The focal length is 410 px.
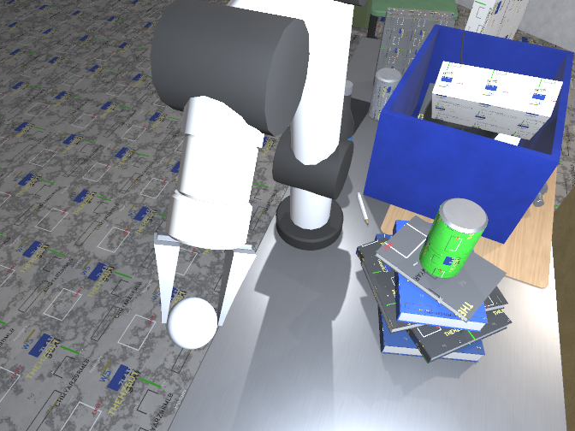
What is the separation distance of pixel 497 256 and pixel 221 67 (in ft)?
2.298

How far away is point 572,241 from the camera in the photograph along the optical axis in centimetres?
147.5

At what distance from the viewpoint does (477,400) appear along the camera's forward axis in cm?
64.8

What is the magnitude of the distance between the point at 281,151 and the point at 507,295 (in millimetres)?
492

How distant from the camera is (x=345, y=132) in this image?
863 millimetres

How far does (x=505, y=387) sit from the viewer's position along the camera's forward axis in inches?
26.04

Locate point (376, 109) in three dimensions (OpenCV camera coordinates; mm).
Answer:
(231, -278, 1090)

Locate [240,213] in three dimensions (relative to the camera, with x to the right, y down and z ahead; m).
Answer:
(-0.045, -0.002, 0.397)

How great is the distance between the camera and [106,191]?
6.257ft

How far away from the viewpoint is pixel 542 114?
2.258ft

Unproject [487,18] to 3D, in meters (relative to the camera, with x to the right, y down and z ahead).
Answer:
(0.466, -0.461, 0.979)

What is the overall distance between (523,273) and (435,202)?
20.8 cm

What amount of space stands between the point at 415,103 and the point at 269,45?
0.867 m

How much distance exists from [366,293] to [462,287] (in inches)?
6.93

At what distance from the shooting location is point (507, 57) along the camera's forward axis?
3.171 feet

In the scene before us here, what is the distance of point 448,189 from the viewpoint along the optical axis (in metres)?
0.815

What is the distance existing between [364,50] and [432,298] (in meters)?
0.985

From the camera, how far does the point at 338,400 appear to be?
644mm
